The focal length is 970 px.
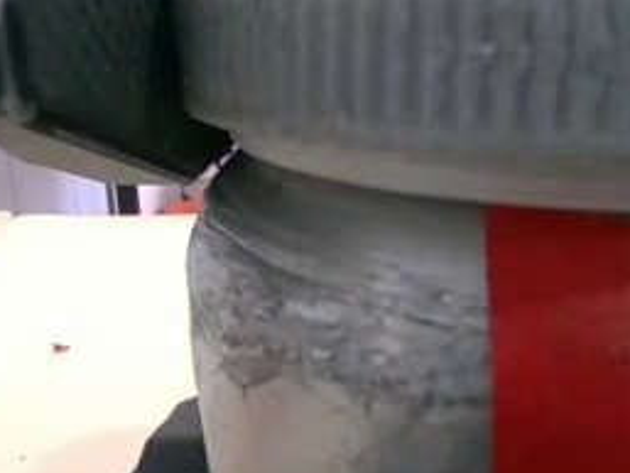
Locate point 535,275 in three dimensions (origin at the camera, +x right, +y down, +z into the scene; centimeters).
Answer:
(1.3, 0.2, 5.5)

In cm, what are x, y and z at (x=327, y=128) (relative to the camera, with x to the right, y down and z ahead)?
(0.1, -0.6, 5.7)

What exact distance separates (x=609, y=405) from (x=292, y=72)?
1.04 inches

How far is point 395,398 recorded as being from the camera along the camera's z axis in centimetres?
5.5

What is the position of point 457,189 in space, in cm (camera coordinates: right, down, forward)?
(0.8, -0.3, 5.6)

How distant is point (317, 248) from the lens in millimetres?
59

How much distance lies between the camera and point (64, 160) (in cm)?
6.4

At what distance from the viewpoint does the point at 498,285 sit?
0.181ft

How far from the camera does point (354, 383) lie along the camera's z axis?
5.6 cm

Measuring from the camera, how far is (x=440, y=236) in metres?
0.057

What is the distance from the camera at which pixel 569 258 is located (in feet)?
0.182

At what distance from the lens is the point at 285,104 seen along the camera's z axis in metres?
0.058

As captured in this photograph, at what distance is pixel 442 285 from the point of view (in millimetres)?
56
